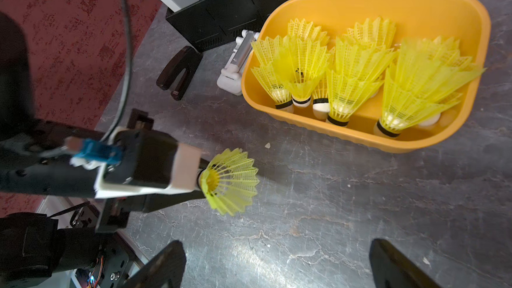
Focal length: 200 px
jaw alignment to the black rack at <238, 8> ... 6.9 centimeters left, then 12.6 centimeters up
left or right from the jaws to the shuttlecock at <228, 180> ... Left
jaw tips to the shuttlecock at <228, 180> forward along the gripper's axis ... 10.5 centimeters
the black rack camera depth ... 33.9 centimeters
